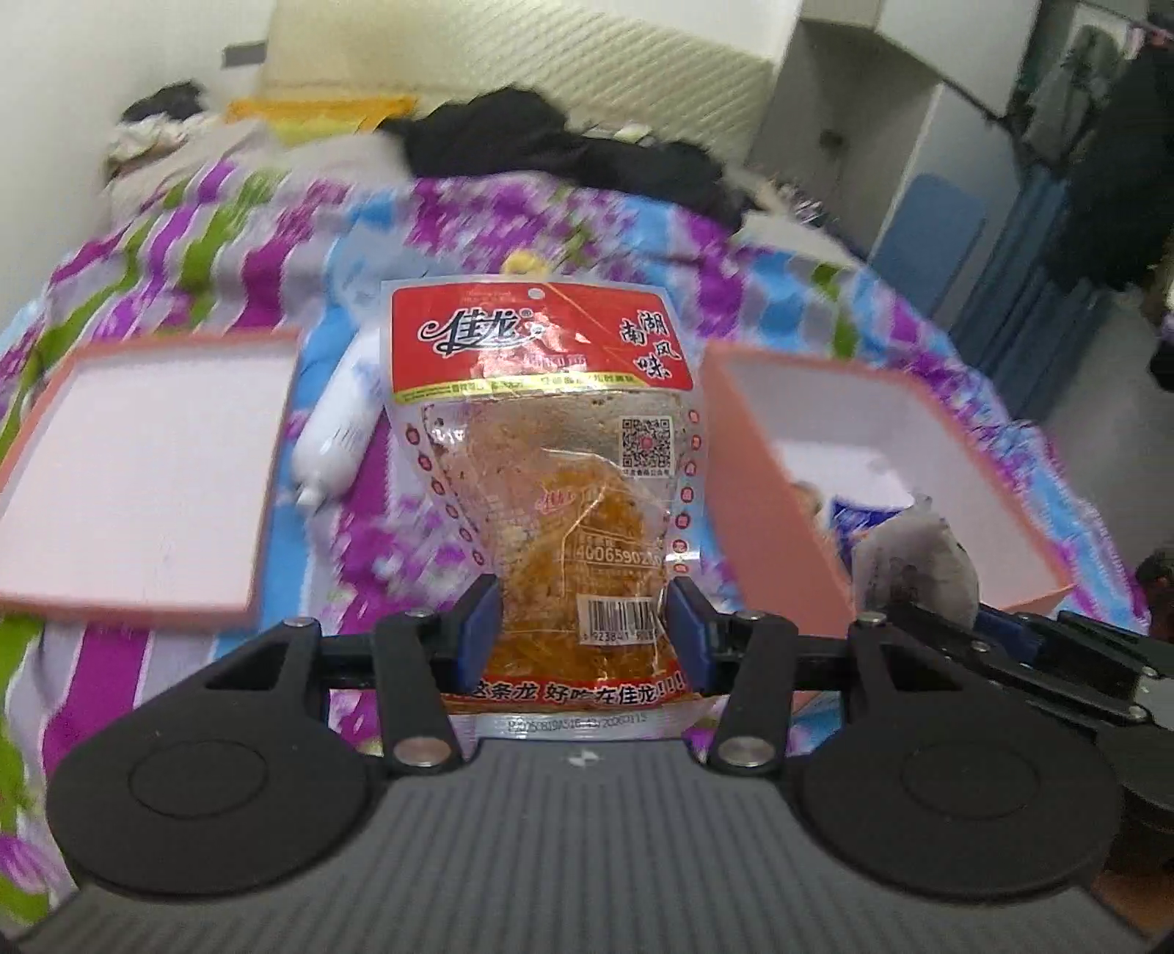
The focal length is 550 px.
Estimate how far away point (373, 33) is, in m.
1.299
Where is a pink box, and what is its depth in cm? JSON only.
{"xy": [858, 432], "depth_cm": 64.1}
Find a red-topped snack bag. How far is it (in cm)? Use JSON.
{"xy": [544, 405], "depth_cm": 16.3}
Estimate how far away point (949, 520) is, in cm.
53.2
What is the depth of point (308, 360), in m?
0.541
